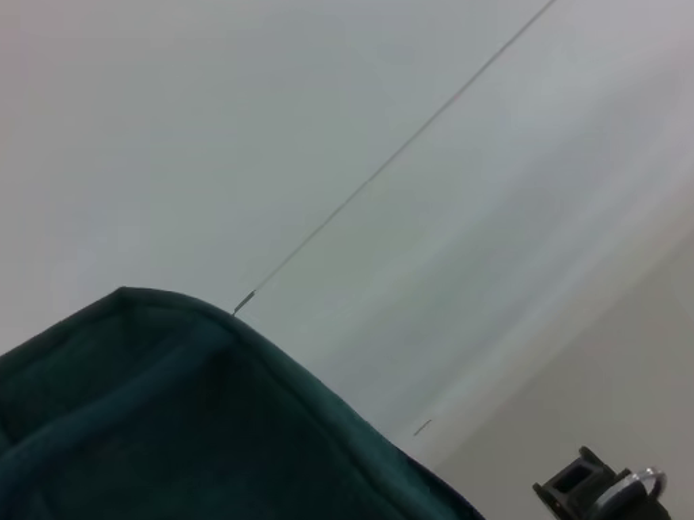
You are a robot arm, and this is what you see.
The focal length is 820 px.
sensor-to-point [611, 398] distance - 1.60 m
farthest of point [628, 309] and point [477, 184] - point [628, 309]
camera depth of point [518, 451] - 1.59 m
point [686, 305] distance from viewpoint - 1.63 m
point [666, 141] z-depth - 1.12 m
